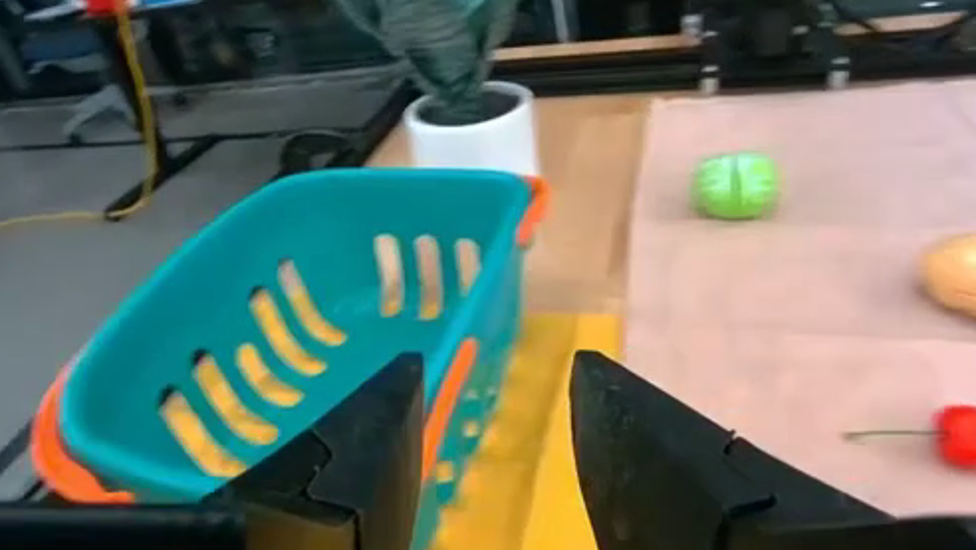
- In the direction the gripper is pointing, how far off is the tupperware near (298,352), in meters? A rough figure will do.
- Approximately 0.24 meters.
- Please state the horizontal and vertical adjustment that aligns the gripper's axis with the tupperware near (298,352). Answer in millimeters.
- Left 95 millimeters, down 120 millimeters.
